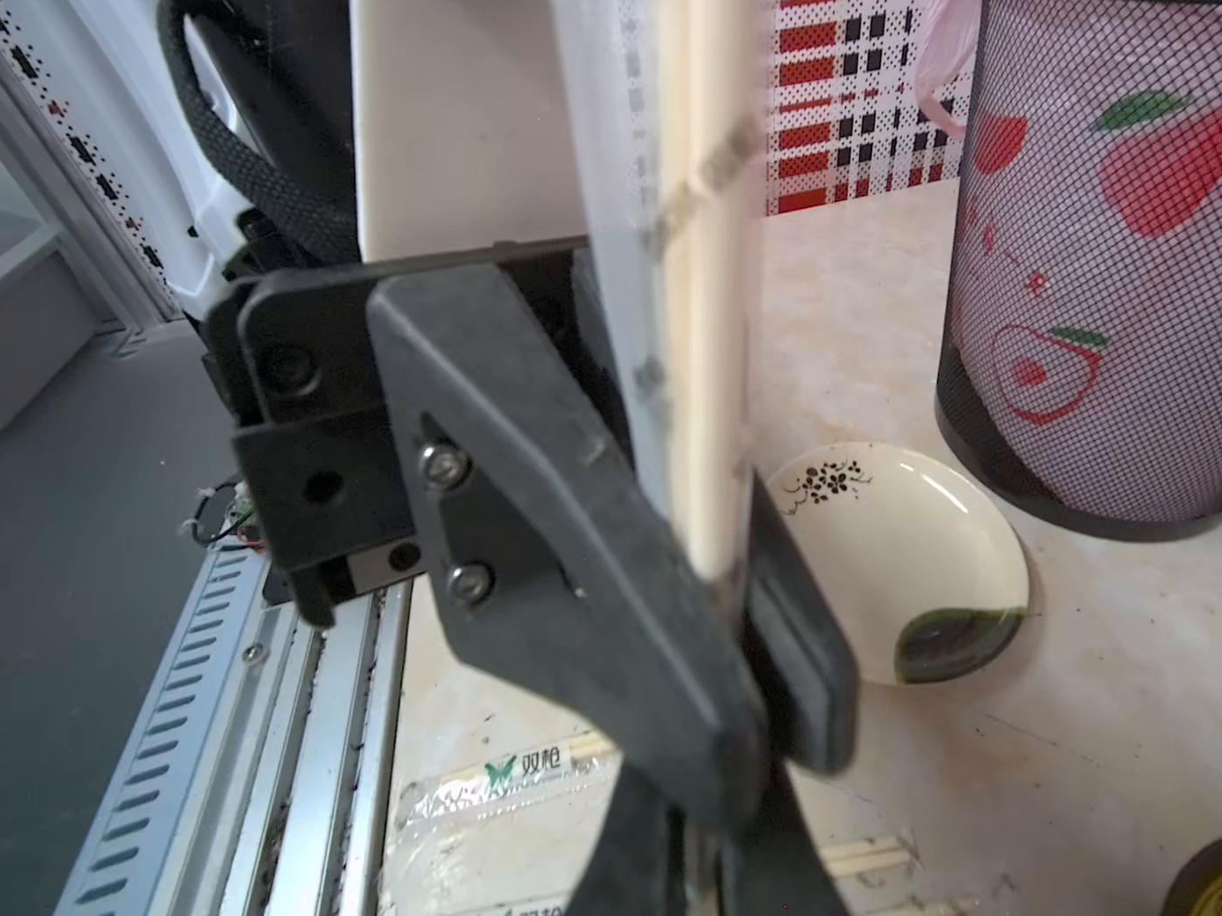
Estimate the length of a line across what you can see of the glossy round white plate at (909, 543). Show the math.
True span ≈ 14.6 cm
Edges: (856, 442), (971, 670)
Span in pixels = √((971 − 856)² + (670 − 442)²) = 255 px
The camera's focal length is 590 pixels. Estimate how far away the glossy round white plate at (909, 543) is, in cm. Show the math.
Distance = focal length × true span / span in pixels = 590 × 14.6 / 255 = 33.8 cm
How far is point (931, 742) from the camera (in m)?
0.277
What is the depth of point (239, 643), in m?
0.337
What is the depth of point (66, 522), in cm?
41.8
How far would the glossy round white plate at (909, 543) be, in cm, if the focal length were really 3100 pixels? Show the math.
Distance = focal length × true span / span in pixels = 3100 × 14.6 / 255 = 177.5 cm
